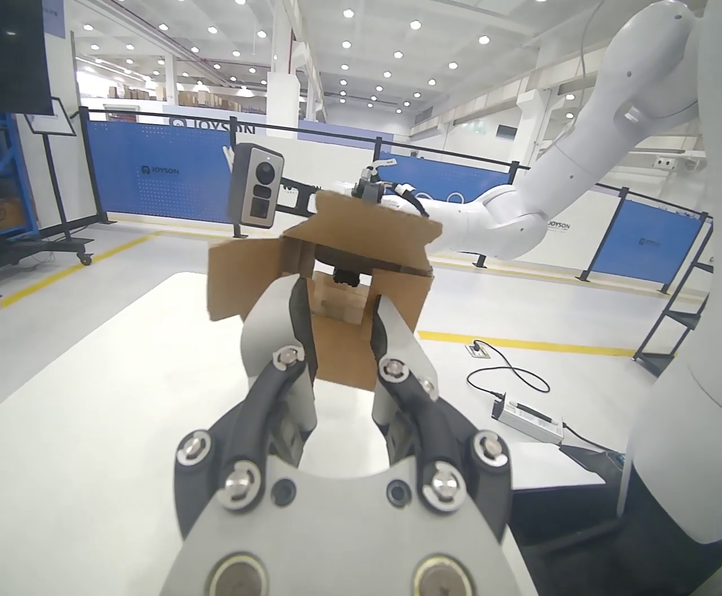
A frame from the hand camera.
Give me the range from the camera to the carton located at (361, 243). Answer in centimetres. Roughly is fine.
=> 12 cm.
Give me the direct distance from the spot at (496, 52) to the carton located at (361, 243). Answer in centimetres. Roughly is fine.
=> 662 cm.
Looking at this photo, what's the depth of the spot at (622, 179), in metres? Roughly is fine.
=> 3.96 m.
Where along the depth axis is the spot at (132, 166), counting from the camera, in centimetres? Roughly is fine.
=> 265 cm.
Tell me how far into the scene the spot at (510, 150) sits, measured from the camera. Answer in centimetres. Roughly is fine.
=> 466 cm.
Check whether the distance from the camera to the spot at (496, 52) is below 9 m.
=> Yes.
